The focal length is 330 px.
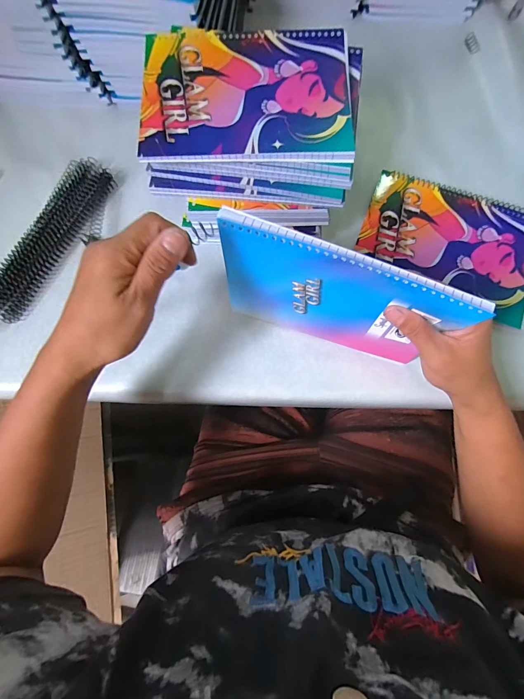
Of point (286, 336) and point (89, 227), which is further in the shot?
point (89, 227)

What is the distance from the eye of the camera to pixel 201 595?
221mm

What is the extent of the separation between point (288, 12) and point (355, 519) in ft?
2.266

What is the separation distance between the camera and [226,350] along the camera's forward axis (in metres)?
0.357

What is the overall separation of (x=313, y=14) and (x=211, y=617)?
0.714 meters

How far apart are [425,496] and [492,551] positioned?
0.112 meters

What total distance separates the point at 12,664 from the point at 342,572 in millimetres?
197

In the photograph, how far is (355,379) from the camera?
1.139 feet

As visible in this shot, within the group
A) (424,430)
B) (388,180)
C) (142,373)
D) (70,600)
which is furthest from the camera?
(424,430)

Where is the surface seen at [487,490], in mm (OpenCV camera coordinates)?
(196, 122, 285)

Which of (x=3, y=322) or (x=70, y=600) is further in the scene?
(x=3, y=322)

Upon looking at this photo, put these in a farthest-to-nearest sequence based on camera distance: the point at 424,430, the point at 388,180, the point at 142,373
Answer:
the point at 424,430, the point at 388,180, the point at 142,373

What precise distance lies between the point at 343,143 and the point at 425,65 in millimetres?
302

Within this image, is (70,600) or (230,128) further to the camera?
(230,128)

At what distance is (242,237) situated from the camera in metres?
0.243

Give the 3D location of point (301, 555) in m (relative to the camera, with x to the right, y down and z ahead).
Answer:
(0.031, 0.163, 0.259)

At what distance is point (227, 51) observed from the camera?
324 millimetres

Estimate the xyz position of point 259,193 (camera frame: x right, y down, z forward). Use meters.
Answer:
(-0.002, -0.156, 0.328)

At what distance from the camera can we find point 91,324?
0.213 meters

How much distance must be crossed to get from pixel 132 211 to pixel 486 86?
49.7cm

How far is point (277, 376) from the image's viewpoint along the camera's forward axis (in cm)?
35.0

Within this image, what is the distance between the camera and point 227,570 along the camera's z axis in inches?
9.51

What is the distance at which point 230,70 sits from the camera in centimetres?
31.9
